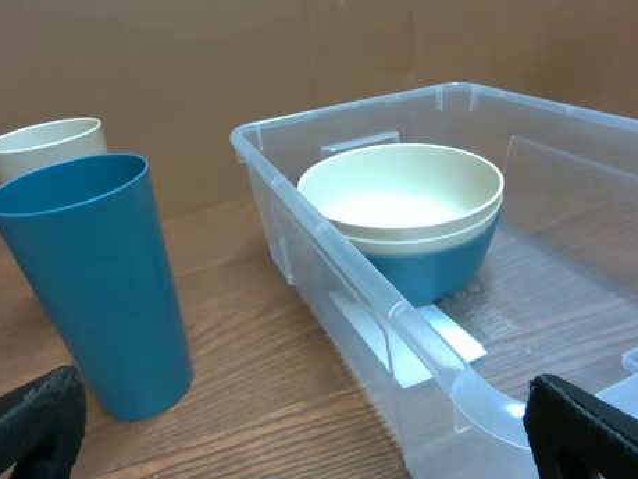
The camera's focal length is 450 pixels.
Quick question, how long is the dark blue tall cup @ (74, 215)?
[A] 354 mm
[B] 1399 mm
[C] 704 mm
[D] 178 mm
[D]
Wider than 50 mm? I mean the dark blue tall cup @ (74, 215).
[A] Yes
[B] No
[A]
